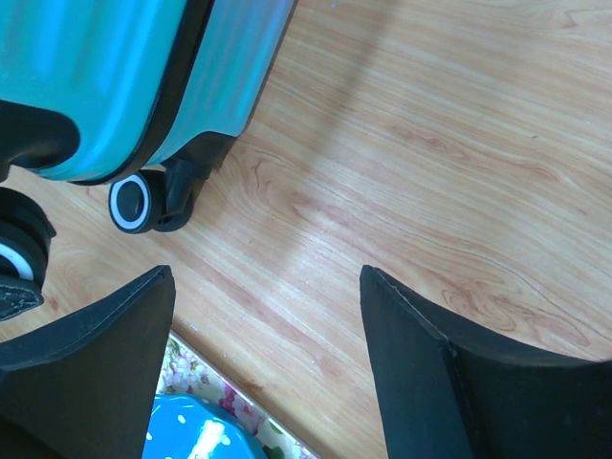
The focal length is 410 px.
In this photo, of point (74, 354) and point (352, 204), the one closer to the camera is point (74, 354).
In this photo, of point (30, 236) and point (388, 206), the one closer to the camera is point (30, 236).
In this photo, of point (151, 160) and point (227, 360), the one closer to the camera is point (151, 160).
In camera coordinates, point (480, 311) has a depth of 277 mm.
